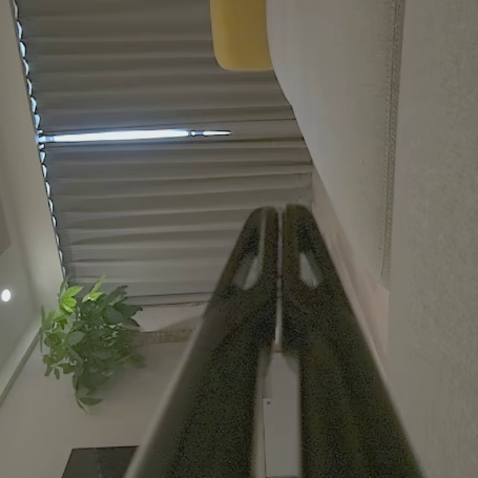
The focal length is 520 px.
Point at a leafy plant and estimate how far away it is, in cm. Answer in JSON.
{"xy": [89, 327], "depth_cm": 333.9}
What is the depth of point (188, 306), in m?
4.259
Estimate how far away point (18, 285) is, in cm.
392.9
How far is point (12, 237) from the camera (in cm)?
386.2
